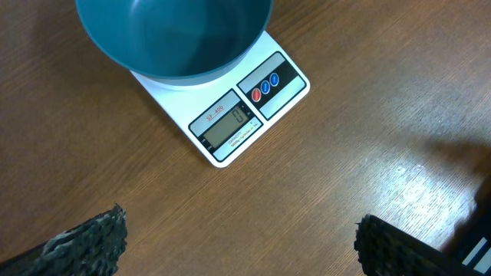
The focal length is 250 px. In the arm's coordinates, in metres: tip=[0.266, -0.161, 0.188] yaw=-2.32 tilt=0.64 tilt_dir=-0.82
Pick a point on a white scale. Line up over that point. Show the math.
White scale: at (224, 110)
Where the gripper would land: (236, 197)
Gap right in the picture: about -0.016 m
Gap up in the picture: about 0.098 m
Picture right, in the arm's axes = (cos(yaw), sin(yaw)) = (cos(-2.32), sin(-2.32)) = (-0.681, -0.732)
Picture up, in the arm's axes = (-sin(yaw), cos(yaw)) = (0.732, -0.681)
Move = gap right * picture right + gap up * picture up = -0.016 * (-0.681, -0.732) + 0.098 * (0.732, -0.681) = (0.083, -0.055) m
Target = tip + move = (0.266, -0.161) + (0.083, -0.055) = (0.349, -0.216) m
Length of the move = sqrt(0.083^2 + (-0.055)^2) = 0.100 m
Lined up to begin with (within 0.02 m)? 0.100 >= 0.02, so no
